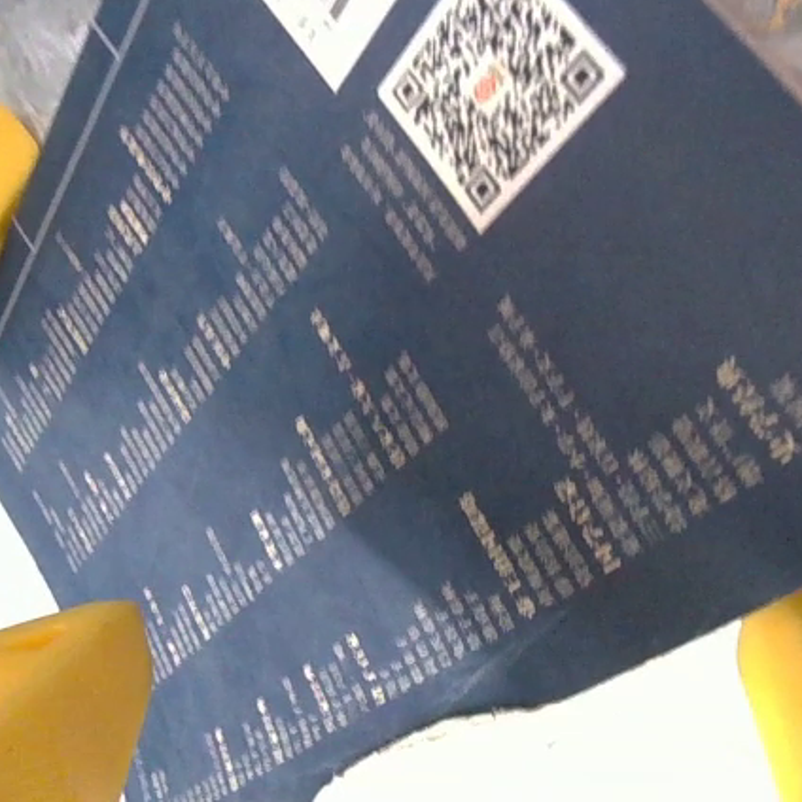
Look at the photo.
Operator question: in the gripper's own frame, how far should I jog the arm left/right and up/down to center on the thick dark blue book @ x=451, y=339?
Right 0.001 m, then up 0.031 m.
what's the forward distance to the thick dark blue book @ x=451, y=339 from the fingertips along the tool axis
About 0.020 m.
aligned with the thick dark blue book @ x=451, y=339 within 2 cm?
No.
